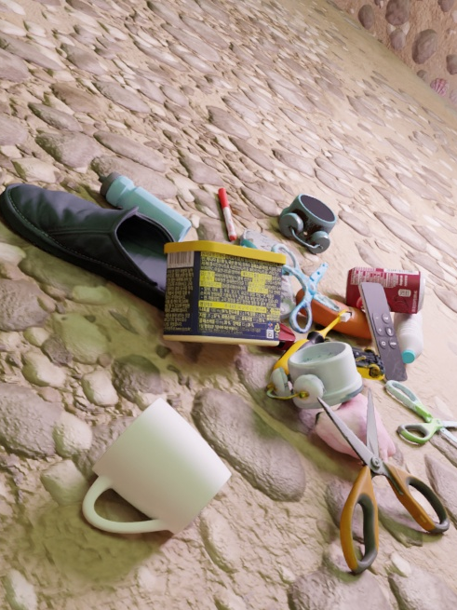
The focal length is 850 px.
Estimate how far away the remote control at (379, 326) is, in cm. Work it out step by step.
Edges: (368, 281), (400, 382)
Physical size across the view ≈ 14.6 cm
Size in the image = √((400 − 368)² + (382 − 281)²) = 106 px
Depth = focal length × physical size ÷ size in the image = 850 × 14.6 ÷ 106 = 117.1 cm
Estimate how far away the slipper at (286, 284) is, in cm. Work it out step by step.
Edges: (243, 231), (289, 312)
Physical size across the view ≈ 12.5 cm
Size in the image = √((289 − 243)² + (312 − 231)²) = 93 px
Depth = focal length × physical size ÷ size in the image = 850 × 12.5 ÷ 93 = 114.2 cm
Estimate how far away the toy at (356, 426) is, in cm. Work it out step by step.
Edges: (312, 431), (387, 431)
Physical size across the view ≈ 8.5 cm
Size in the image = 387 − 312 = 75 px
Depth = focal length × physical size ÷ size in the image = 850 × 8.5 ÷ 75 = 96.3 cm
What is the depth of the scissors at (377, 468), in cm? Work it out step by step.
Edges: (367, 390), (438, 534)
Physical size across the view ≈ 16.7 cm
Size in the image = √((438 − 367)² + (534 − 390)²) = 161 px
Depth = focal length × physical size ÷ size in the image = 850 × 16.7 ÷ 161 = 88.2 cm
